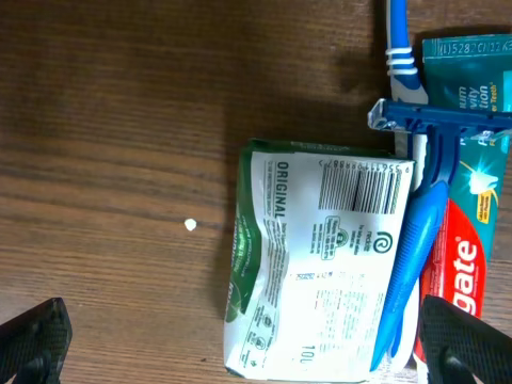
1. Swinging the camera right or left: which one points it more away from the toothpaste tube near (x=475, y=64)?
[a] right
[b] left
[b] left
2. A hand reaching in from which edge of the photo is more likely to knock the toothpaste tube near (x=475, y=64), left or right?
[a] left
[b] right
[b] right
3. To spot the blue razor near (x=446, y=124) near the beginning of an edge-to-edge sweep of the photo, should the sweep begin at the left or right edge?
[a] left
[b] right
[b] right
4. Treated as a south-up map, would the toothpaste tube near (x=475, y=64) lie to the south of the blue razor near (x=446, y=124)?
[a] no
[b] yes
[b] yes
